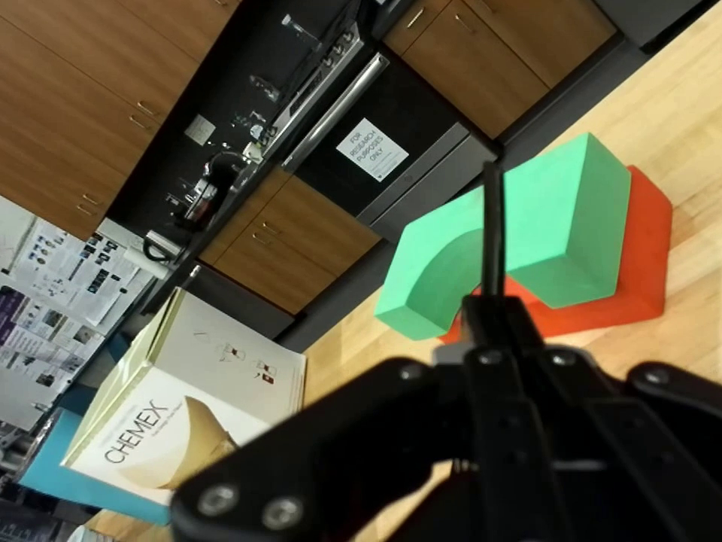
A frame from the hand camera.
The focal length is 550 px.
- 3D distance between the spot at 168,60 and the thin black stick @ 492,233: 294.4 cm
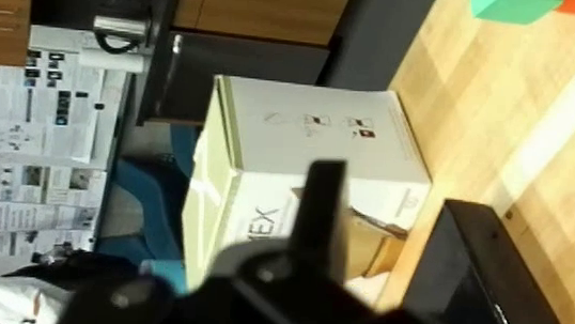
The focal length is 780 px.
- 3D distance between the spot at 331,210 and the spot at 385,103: 53.3 cm
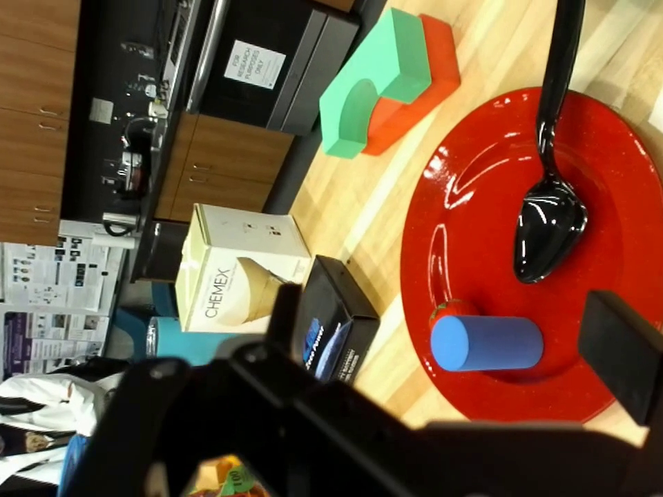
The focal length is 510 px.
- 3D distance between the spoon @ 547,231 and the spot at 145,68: 323.0 cm
